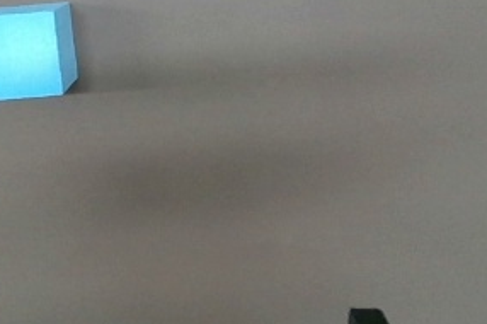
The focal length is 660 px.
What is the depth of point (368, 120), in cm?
52.9
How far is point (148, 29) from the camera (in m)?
0.51
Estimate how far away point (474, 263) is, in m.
0.56
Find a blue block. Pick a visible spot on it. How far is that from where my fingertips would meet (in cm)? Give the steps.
Where the fingertips would meet: pixel (156, 320), depth ≈ 16.4 cm
Blue block: pixel (24, 45), depth ≈ 44.6 cm
Ahead = object depth − fingertip depth = 44.6 − 16.4 = 28.2 cm
Right of the fingertips ≈ -10.7 cm
Down from the fingertips ≈ -7.9 cm
Straight-line distance = √(ahead² + right² + down²) = √(28.2² + (-10.7)² + (-7.9)²) = 31.2 cm
